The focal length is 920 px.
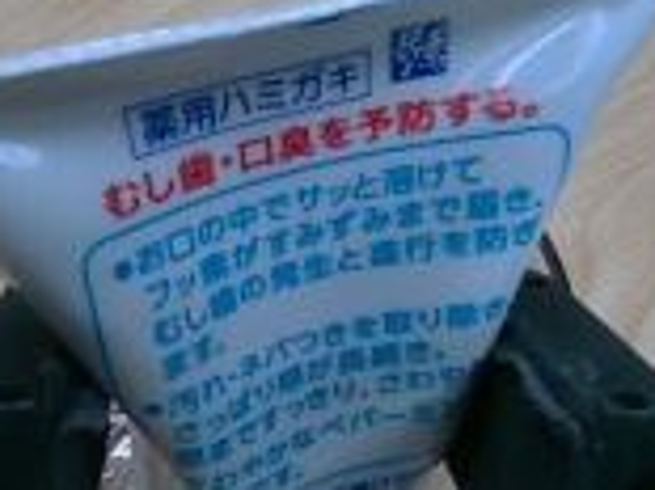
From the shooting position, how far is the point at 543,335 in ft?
0.29

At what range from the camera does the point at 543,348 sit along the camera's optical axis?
0.281 ft

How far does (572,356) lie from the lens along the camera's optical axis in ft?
0.28

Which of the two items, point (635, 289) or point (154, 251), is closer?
point (154, 251)

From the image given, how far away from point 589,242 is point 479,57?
0.19 m

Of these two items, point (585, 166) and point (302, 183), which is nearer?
point (302, 183)

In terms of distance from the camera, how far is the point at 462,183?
0.250 feet

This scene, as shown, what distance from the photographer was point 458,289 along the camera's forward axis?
8.2cm

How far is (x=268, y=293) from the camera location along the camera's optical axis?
0.251 ft

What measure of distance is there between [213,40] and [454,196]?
2.4 cm

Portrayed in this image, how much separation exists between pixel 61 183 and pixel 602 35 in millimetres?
42

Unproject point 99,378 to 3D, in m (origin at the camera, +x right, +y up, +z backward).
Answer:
(-0.020, -0.012, -0.079)

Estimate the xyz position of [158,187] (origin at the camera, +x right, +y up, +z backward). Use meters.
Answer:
(-0.013, 0.004, -0.069)

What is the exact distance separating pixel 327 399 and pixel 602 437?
0.92 inches

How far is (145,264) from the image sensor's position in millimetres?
71

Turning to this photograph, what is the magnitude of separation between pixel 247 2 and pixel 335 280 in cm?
23.0

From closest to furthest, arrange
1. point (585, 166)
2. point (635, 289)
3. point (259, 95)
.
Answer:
point (259, 95)
point (635, 289)
point (585, 166)

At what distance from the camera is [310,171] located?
0.236 feet

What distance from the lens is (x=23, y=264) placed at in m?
0.07

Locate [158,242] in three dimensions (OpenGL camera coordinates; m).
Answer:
(-0.013, 0.000, -0.071)

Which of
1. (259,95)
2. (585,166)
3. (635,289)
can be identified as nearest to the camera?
(259,95)

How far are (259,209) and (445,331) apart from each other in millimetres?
22

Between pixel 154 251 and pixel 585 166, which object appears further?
pixel 585 166
